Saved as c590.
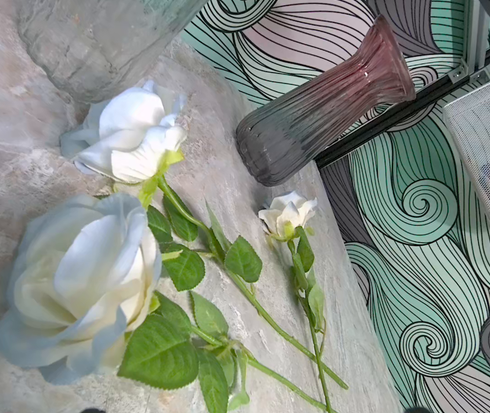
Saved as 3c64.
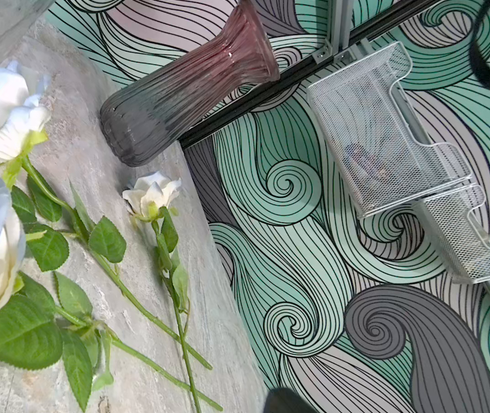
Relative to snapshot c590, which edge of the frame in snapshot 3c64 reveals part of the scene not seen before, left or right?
right
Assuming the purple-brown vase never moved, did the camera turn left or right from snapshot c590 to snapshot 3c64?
right
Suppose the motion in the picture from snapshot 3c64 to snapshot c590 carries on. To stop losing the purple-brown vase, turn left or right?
right
